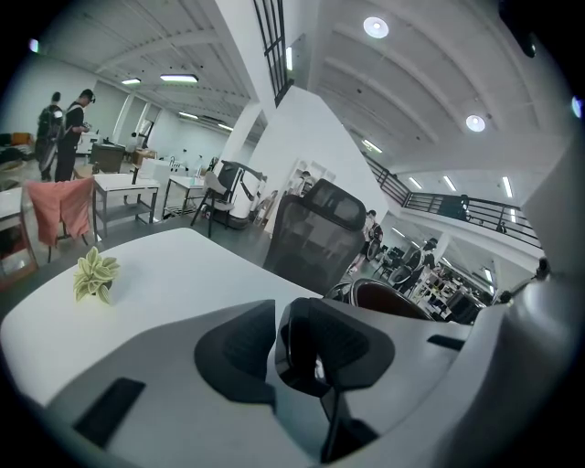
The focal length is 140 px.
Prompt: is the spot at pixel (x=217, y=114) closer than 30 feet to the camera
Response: Yes

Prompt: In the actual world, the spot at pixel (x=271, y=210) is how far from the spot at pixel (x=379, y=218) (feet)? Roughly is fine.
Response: 10 feet

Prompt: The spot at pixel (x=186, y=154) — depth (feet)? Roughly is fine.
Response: 16 feet

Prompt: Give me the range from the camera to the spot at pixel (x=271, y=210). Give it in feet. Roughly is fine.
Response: 10 feet

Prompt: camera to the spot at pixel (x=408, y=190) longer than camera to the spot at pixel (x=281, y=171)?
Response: Yes

